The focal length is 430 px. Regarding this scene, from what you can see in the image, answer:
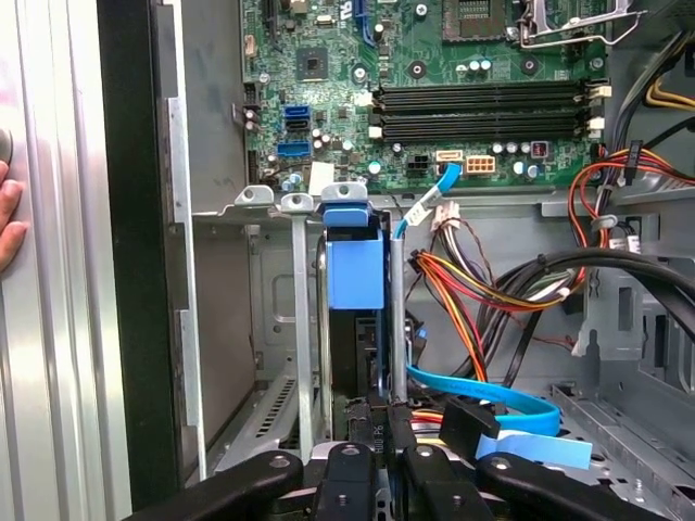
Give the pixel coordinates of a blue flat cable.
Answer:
[489, 391]

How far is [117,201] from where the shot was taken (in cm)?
14.9

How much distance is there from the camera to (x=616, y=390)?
0.285 m

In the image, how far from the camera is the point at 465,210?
30.6 cm

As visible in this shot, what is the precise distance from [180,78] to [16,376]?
0.318m

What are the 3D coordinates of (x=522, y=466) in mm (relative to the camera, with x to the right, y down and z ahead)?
(42, 47, 101)

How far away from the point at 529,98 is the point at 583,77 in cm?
3.7

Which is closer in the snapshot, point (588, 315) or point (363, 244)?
point (363, 244)

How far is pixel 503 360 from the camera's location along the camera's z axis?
12.36 inches

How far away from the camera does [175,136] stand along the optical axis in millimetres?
154

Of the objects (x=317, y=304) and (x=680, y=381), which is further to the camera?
(x=680, y=381)

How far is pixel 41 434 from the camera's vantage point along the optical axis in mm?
343

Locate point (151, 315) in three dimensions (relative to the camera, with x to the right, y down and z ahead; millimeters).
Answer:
(-70, 18, 152)

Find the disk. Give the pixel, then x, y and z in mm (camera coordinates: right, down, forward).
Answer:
(356,326), at (4, 24, 169)

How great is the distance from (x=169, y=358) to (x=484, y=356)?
0.178 metres

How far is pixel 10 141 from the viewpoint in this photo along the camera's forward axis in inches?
12.91

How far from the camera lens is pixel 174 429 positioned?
157 mm

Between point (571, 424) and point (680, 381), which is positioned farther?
point (680, 381)

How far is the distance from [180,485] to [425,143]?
24.2 cm
